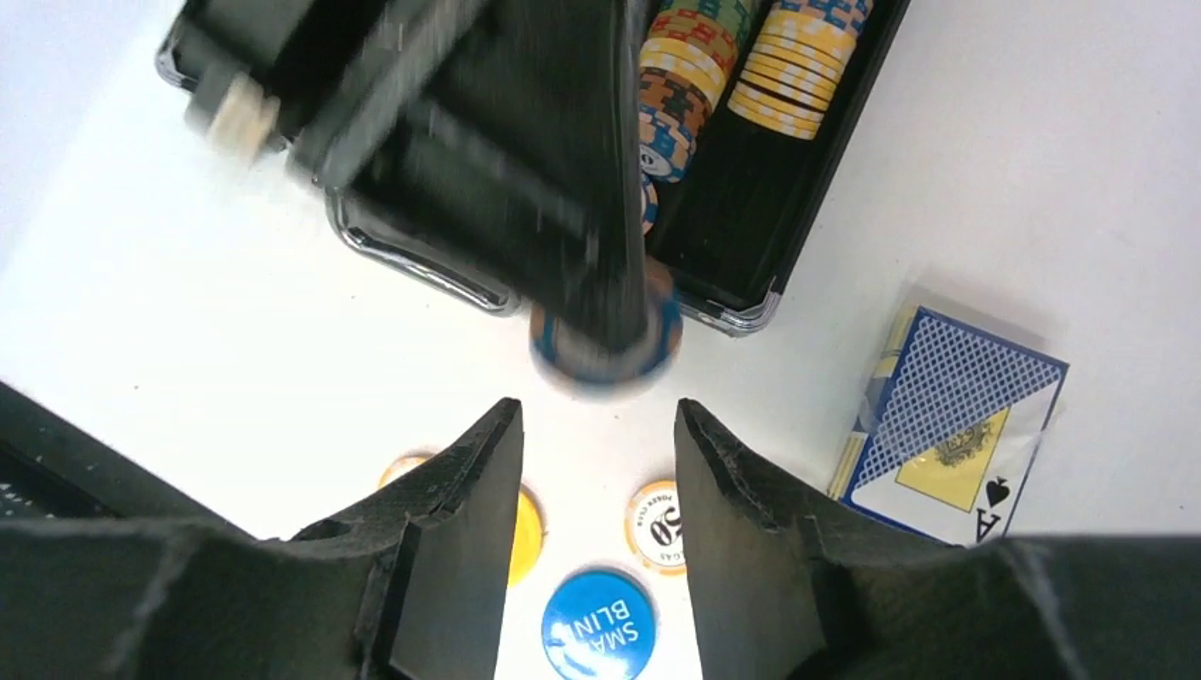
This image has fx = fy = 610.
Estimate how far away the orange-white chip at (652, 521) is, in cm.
25.6
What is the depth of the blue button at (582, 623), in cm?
27.1
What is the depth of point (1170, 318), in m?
0.27
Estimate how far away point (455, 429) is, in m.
0.28
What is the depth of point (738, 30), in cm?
25.2
